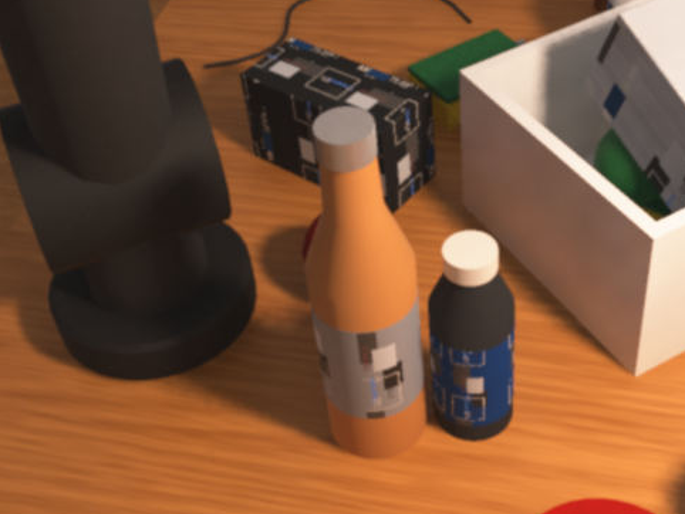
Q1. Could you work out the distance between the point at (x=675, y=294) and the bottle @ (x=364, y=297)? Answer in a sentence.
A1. The distance separating the point at (x=675, y=294) and the bottle @ (x=364, y=297) is roughly 20.8 cm.

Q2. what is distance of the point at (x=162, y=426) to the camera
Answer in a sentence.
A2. Measured from the camera, the point at (x=162, y=426) is 71.2 cm away.

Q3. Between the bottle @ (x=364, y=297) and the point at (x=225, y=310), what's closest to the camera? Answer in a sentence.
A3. Out of the bottle @ (x=364, y=297) and the point at (x=225, y=310), closest to the camera is the bottle @ (x=364, y=297).

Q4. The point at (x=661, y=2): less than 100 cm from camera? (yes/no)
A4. Yes.

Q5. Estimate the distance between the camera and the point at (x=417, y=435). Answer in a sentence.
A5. Looking through the camera, the point at (x=417, y=435) is about 68.0 cm away.

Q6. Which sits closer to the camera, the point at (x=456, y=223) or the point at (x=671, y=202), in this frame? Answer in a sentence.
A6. In the depth comparison of the point at (x=456, y=223) and the point at (x=671, y=202), the closer one is the point at (x=671, y=202).

